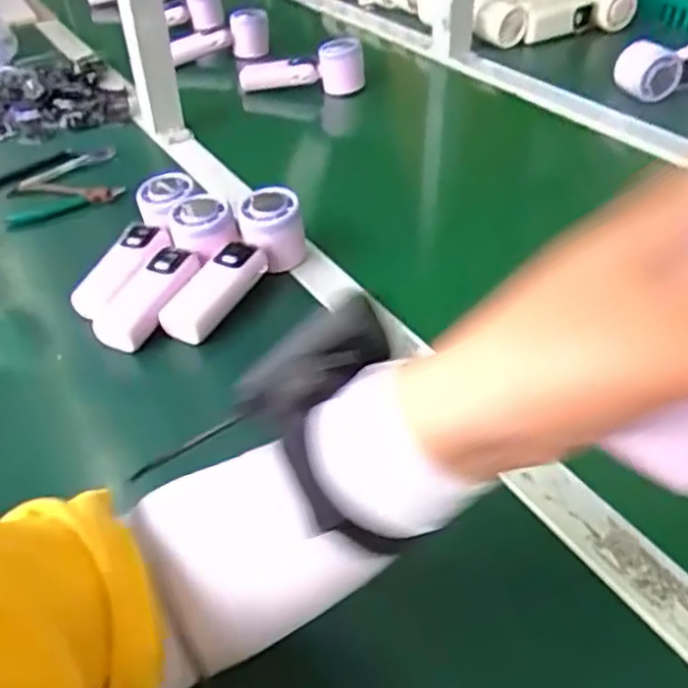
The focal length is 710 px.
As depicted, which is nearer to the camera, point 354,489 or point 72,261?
point 354,489

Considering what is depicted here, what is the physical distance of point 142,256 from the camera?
0.605m

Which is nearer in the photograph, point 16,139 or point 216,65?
point 16,139

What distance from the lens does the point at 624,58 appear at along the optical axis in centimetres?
90.4

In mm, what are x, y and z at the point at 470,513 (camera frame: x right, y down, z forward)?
(77, 105, 430)

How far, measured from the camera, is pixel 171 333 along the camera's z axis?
1.866 feet

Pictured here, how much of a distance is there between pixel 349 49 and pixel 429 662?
0.785 metres

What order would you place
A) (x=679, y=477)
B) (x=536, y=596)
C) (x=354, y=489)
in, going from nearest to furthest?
1. (x=679, y=477)
2. (x=354, y=489)
3. (x=536, y=596)

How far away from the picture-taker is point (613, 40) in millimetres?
1098

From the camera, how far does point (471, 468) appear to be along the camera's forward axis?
0.230 metres

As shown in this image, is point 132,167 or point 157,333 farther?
point 132,167

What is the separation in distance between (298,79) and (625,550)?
76.9 centimetres

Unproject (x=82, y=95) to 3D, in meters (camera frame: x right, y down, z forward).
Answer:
(-0.357, -0.334, 0.980)

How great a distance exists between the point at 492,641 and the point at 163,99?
796 mm

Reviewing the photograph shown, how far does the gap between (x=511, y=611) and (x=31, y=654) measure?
29.9cm

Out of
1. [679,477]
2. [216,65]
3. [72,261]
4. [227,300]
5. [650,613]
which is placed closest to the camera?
[679,477]

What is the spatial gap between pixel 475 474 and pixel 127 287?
1.381 feet

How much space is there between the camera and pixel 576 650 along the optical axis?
16.31 inches

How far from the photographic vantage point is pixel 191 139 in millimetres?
879

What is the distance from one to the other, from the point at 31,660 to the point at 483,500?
11.17 inches

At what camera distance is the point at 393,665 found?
427mm

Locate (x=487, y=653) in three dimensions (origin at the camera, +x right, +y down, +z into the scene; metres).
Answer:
(0.088, 0.191, 0.423)

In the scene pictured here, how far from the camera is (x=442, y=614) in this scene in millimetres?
429
